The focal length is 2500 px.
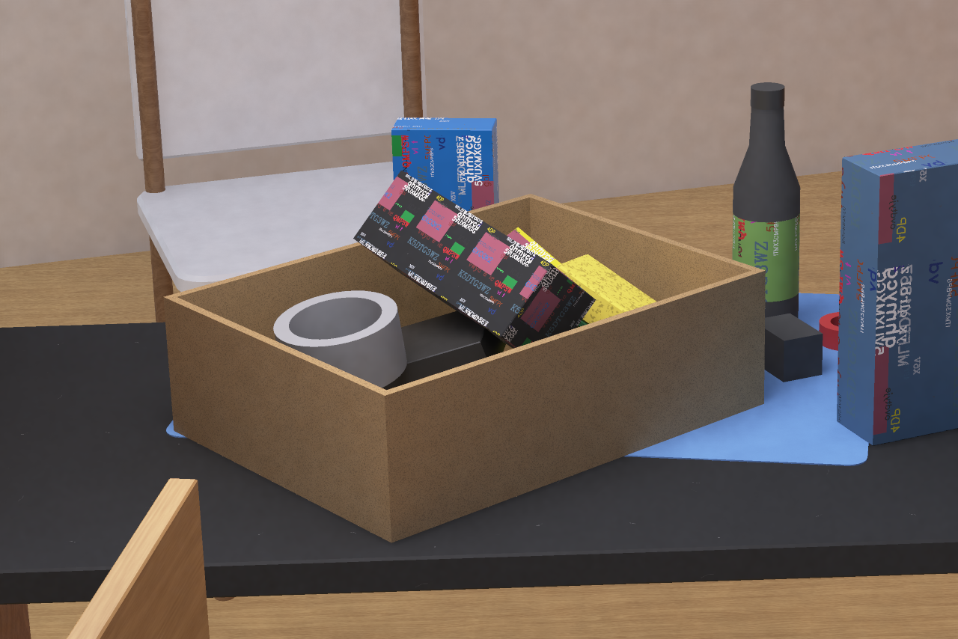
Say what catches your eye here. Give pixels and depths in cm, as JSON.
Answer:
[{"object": "box", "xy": [471, 265], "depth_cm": 203.4}, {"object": "bottle", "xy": [769, 203], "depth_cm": 221.5}]

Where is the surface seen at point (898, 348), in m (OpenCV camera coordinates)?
(0.337, 0.023, 2.015)

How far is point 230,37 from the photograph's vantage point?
138.01 inches

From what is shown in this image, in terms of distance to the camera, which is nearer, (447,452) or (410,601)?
(447,452)

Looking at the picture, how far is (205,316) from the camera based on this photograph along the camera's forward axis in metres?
2.024

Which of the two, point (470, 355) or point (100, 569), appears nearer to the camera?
point (100, 569)

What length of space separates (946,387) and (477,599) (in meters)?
1.380

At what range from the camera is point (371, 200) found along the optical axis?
11.401 ft

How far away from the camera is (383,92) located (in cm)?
359.3

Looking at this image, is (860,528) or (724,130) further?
(724,130)

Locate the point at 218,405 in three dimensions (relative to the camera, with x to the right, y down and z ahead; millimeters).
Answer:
(-213, 71, 2043)

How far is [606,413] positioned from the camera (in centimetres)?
200.7

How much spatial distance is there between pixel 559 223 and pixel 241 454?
16.02 inches

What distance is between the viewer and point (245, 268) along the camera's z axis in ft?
10.551

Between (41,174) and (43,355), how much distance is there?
94.69 inches

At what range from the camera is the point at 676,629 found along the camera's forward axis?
3236 millimetres

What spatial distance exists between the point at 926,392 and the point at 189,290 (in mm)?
612

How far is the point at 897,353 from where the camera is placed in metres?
2.016
